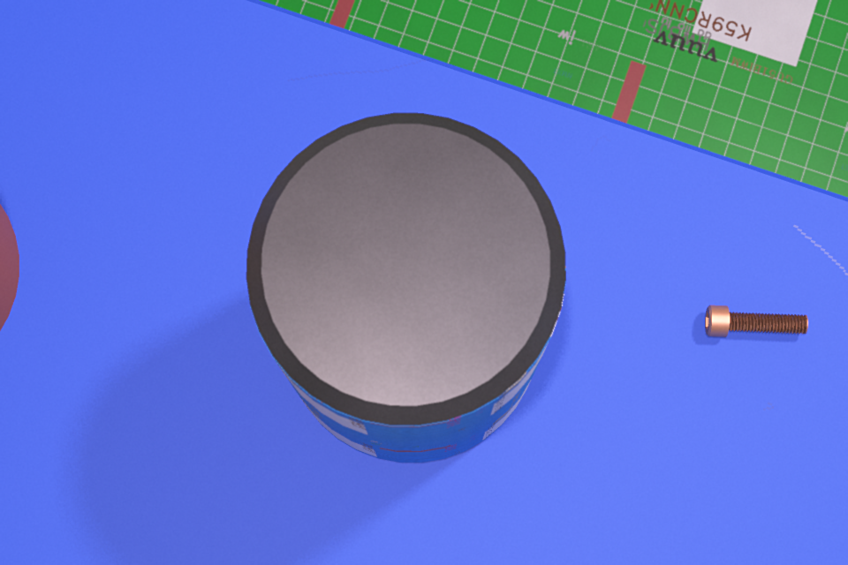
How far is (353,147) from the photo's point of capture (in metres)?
0.36

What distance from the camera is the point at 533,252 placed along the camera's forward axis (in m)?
0.35

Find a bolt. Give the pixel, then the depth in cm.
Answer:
[752,322], 45.1 cm

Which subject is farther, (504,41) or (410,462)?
(504,41)

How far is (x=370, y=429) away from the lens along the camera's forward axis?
14.34 inches

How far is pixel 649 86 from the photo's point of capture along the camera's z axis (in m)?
1.26

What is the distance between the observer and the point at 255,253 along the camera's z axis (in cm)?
35.2

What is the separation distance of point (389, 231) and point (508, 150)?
0.03 meters

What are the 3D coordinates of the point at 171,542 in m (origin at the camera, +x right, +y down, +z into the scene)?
(-0.073, 0.076, 0.447)

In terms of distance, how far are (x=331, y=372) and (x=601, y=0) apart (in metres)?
0.98

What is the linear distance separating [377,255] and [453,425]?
1.79 inches

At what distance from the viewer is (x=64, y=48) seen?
47.7 centimetres

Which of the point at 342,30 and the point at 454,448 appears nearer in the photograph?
the point at 454,448

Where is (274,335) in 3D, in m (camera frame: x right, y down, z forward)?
(-0.034, 0.012, 0.348)

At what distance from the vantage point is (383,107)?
0.47 m

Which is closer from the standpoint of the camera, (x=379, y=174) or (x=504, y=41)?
(x=379, y=174)

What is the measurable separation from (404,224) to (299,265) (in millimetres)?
26

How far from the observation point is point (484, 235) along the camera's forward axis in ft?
1.15
